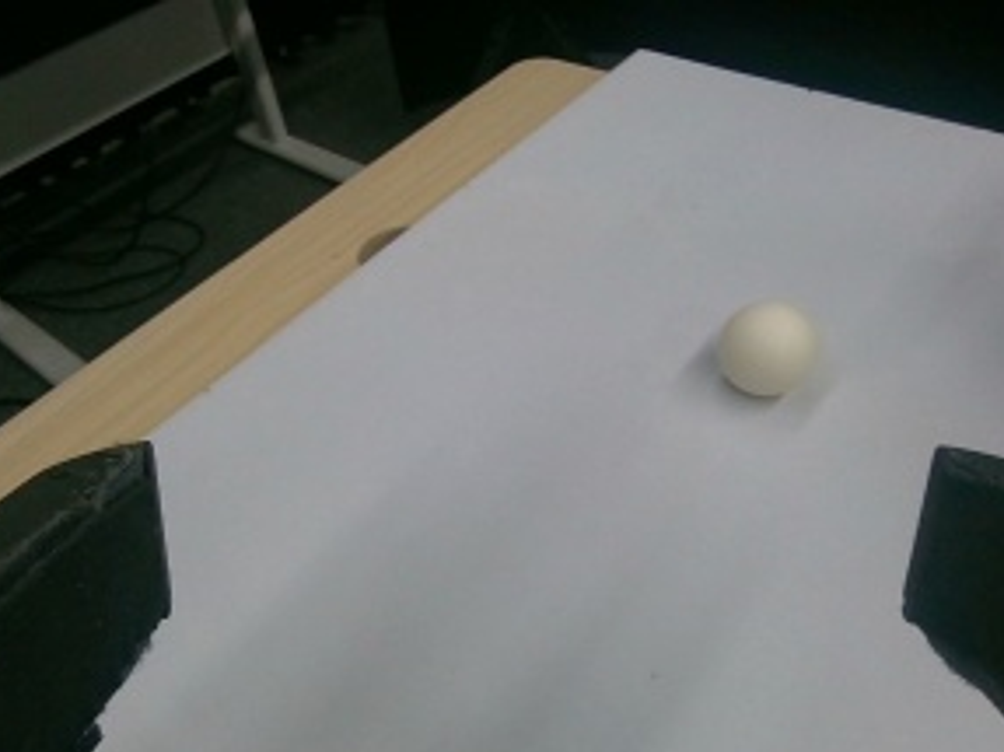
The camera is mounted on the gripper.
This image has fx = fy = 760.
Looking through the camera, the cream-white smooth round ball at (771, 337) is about 0.309 m away.
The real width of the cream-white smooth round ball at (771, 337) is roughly 0.038 m.
